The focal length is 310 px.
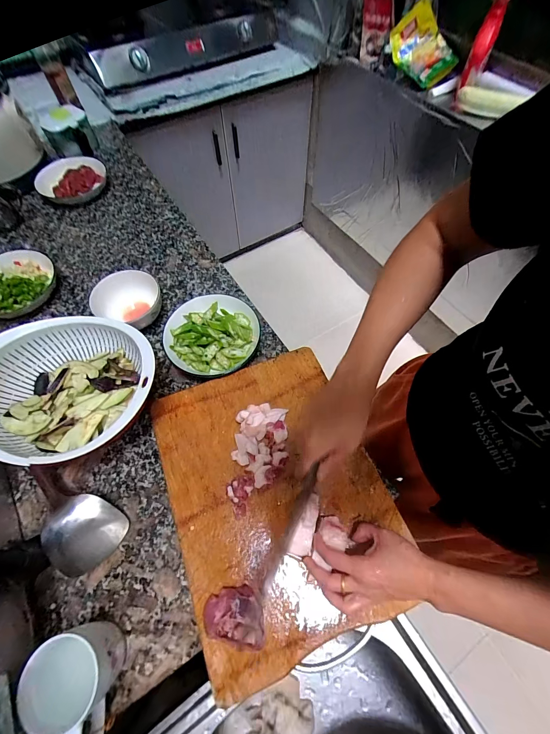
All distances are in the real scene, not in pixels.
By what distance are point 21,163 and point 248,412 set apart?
35.45 inches

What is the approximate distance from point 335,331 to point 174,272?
883mm

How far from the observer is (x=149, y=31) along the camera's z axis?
3.955 feet

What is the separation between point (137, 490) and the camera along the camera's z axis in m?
0.463

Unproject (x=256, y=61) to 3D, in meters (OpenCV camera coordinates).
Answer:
(-0.067, -1.137, 1.136)

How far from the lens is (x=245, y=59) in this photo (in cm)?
113.0

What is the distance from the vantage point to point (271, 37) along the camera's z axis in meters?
1.085

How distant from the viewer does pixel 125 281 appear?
58.7cm

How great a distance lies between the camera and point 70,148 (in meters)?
0.843

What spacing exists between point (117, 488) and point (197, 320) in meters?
0.301

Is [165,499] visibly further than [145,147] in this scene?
No

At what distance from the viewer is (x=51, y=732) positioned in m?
0.291

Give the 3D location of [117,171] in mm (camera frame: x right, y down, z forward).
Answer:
(-425, -526, 821)

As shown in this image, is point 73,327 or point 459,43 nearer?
point 73,327

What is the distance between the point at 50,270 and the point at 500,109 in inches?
49.70

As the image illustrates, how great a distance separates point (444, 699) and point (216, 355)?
1.789ft

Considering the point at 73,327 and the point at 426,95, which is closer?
the point at 73,327

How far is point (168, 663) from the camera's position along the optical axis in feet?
1.215

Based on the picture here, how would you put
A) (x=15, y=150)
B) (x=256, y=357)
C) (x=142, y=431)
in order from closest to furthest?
(x=142, y=431)
(x=256, y=357)
(x=15, y=150)

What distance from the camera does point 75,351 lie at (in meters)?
0.528

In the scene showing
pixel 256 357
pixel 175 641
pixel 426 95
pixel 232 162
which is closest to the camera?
pixel 175 641

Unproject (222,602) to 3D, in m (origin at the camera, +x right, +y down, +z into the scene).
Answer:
(-0.063, 0.283, 0.366)

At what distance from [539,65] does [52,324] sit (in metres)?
1.429
